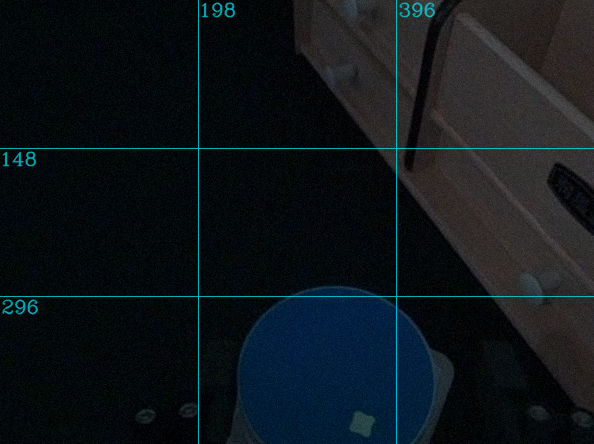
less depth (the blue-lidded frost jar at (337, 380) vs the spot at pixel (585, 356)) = blue-lidded frost jar at (337, 380)
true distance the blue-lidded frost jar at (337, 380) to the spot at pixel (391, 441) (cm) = 2.1
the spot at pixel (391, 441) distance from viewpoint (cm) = 15.9
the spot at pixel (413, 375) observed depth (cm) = 16.9
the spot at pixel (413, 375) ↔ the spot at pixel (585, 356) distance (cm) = 8.9
